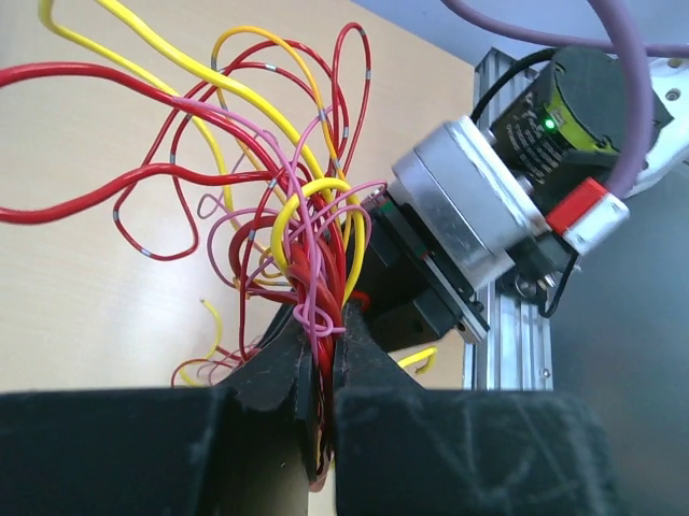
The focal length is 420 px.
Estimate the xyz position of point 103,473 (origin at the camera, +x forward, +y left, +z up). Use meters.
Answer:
(0.030, 0.018, -0.015)

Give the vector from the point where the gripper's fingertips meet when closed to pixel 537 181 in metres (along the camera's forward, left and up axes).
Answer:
(0.038, -0.091, 0.053)

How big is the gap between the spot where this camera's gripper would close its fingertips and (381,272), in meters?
0.04

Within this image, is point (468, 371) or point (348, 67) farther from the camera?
point (348, 67)

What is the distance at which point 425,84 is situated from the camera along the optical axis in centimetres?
57.4

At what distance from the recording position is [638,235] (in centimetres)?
47.9

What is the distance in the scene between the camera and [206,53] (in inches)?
17.52

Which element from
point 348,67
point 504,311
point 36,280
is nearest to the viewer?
point 36,280

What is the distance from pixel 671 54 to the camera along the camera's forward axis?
23.2cm

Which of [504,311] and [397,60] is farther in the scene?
[397,60]

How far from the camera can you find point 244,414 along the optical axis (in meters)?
0.04

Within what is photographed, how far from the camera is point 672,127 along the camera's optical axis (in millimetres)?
233

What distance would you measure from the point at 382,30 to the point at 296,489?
0.63 meters

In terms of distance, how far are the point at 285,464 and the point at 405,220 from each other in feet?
0.42

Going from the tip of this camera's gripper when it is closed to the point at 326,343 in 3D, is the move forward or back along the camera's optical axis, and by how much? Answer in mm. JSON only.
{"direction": "back", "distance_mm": 43}

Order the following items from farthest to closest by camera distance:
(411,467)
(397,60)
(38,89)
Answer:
(397,60) → (38,89) → (411,467)

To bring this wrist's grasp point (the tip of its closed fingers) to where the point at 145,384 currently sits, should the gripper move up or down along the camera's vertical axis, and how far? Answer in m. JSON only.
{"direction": "down", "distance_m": 0.074}

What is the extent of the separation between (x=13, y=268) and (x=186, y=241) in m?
0.12

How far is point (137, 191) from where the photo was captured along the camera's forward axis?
362 millimetres

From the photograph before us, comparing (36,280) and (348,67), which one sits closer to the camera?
(36,280)

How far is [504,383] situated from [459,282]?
0.31 meters

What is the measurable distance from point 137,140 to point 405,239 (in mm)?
314

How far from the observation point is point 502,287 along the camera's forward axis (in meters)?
0.49

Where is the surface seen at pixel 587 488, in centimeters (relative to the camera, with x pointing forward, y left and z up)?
(2.9, -1.7, -1.6)

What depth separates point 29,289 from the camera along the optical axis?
304 mm

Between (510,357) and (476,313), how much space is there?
1.011 ft

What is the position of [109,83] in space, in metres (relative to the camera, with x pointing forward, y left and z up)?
(0.388, 0.222, 0.169)
